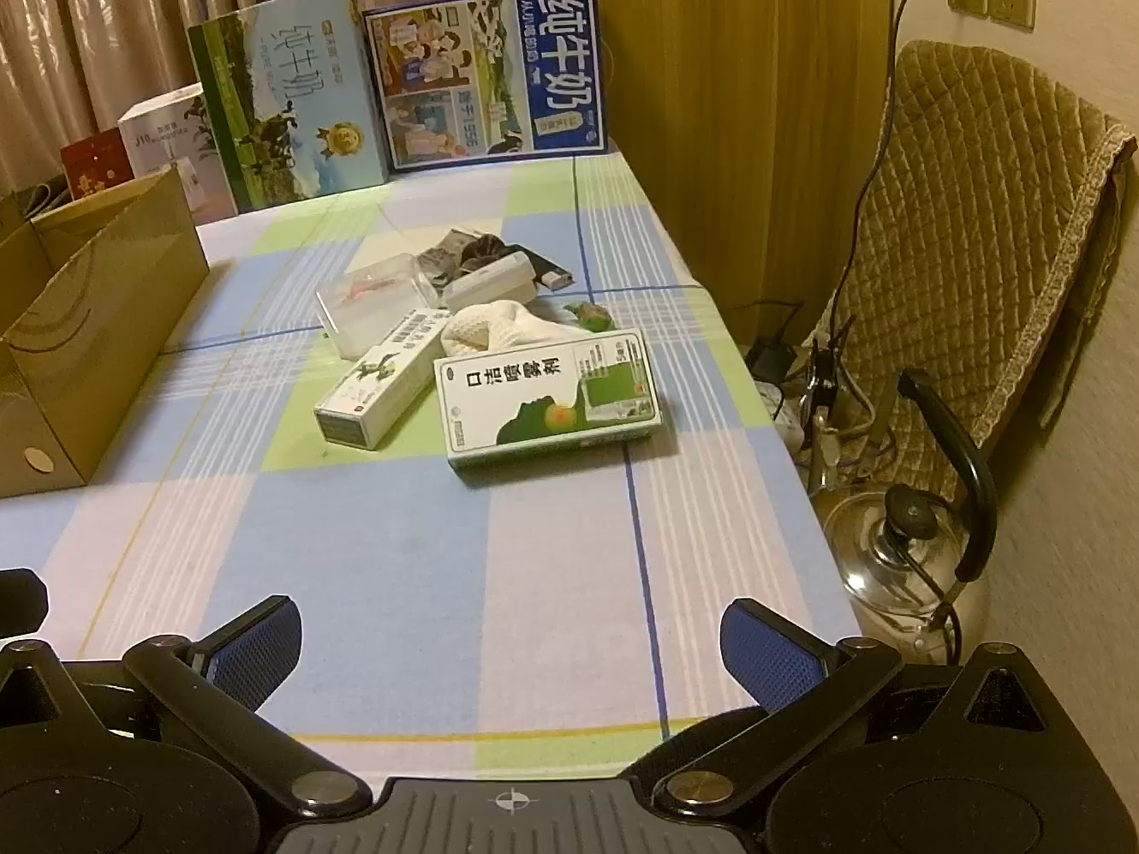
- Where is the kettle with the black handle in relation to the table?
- Beside the table, on the right
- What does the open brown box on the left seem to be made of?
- Cardboard
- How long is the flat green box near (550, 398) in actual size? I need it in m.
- 0.115 meters
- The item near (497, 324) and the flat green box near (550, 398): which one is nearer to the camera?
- the flat green box
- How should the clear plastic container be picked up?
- Grip it gently by its sides so the thin plastic doesn't bend or crack.
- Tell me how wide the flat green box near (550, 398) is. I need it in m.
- 0.057 meters
